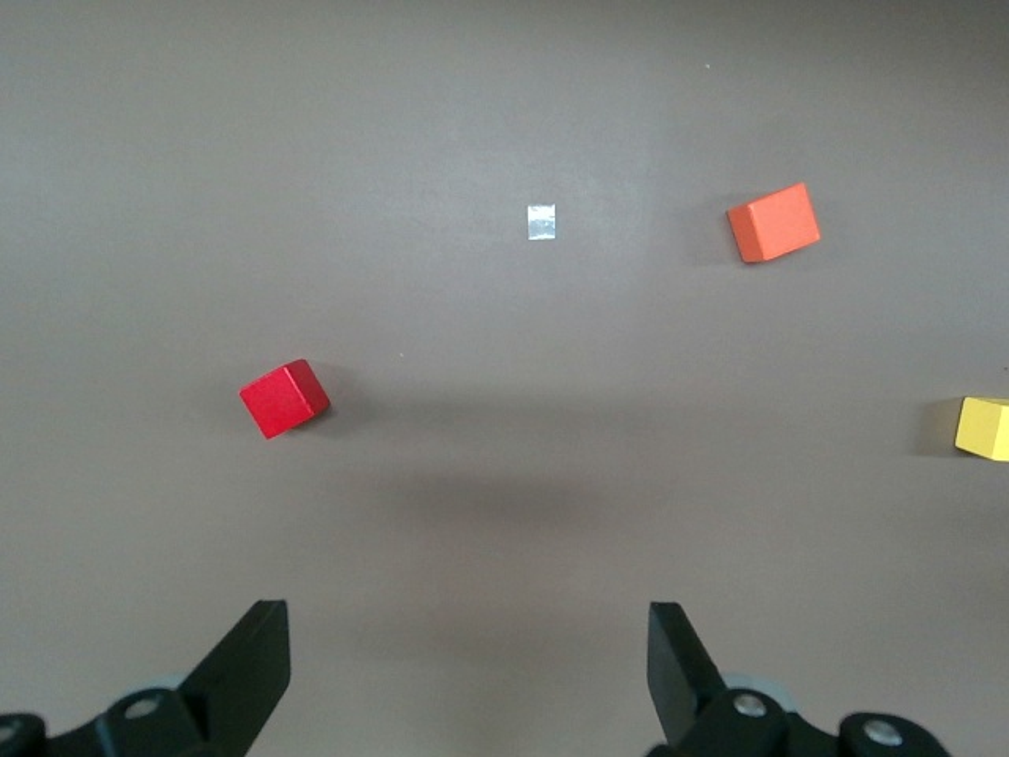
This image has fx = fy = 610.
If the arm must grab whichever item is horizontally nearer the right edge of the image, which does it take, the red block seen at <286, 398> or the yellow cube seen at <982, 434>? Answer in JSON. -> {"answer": "the yellow cube"}
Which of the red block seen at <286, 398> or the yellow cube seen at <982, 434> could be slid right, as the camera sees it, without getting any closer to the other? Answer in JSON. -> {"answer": "the yellow cube"}
